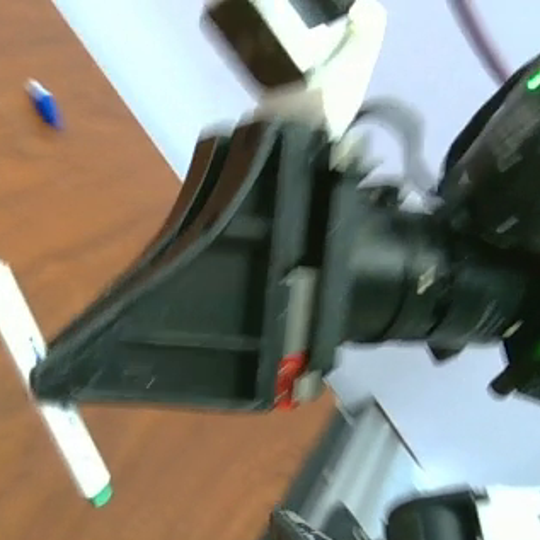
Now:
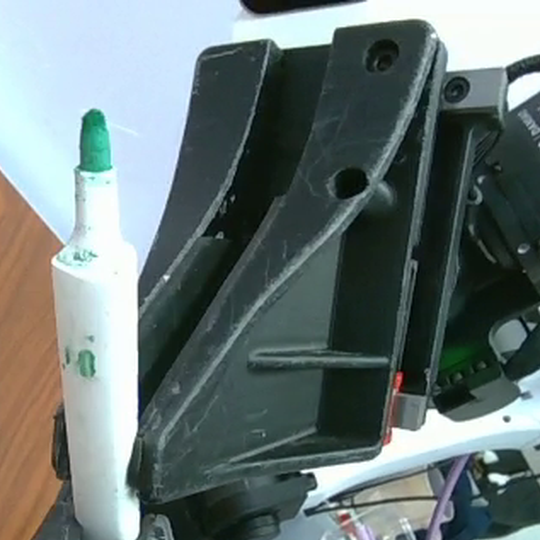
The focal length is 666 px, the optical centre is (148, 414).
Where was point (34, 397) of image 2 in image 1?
[243, 453]
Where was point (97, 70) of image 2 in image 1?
hidden
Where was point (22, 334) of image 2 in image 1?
hidden
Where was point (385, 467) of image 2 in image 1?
out of view
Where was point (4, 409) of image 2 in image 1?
[214, 458]
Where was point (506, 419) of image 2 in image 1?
out of view
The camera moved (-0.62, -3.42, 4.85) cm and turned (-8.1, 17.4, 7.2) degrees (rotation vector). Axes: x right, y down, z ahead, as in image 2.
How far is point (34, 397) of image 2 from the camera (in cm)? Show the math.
In image 1: (243, 453)
Lens distortion: small
With the camera's turn undone = (243, 453) rotated by (8.1, -17.4, -7.2) degrees = (38, 359)
Shift in y = 359 - 397 = -38 px
Pixels from centre = 359 - 414 = -55 px
Depth = (focal length * move down - pixels from centre * move ahead) / shift = (666 * (-3.42) - (-55) * 4.85) / (-38) = (-2277.72 - (-266.75)) / (-38) = -2010.97 / (-38) = 52.9 cm
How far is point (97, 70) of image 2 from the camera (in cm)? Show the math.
In image 1: hidden, so can't triangulate
Estimated depth ≈ 61.8 cm
